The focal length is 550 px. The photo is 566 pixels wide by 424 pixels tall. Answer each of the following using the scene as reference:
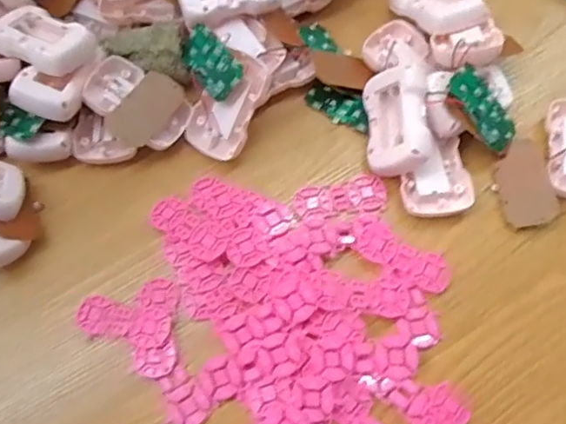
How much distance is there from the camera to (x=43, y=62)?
1.394 feet

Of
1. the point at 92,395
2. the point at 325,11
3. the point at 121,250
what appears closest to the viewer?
the point at 92,395

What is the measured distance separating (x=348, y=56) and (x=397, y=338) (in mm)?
251

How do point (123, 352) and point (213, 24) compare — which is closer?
point (123, 352)

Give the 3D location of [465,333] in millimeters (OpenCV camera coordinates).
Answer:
(136, 91, 428)

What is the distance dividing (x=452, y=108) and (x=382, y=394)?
0.743ft

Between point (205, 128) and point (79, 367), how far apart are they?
0.712 ft

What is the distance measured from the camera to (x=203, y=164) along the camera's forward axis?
1.547 ft

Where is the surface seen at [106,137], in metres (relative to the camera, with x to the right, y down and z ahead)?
(-0.149, -0.063, 0.459)

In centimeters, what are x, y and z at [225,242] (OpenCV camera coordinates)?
(-4.5, 2.4, 43.3)

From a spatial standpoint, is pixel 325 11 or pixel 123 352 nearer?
pixel 123 352

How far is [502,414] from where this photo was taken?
16.07 inches

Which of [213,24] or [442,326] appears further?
[213,24]

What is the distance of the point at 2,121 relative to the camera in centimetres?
44.2

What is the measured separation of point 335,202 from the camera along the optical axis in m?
0.46

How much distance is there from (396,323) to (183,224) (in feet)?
0.60

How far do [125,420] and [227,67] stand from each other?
0.922ft

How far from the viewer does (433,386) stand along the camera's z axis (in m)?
0.40

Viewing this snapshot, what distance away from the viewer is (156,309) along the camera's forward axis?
41.9cm

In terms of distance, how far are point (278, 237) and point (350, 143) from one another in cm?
11.1

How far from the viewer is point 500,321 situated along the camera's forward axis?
43.4cm

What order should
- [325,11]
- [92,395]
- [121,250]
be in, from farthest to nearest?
[325,11], [121,250], [92,395]

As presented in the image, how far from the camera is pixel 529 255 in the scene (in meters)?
0.45
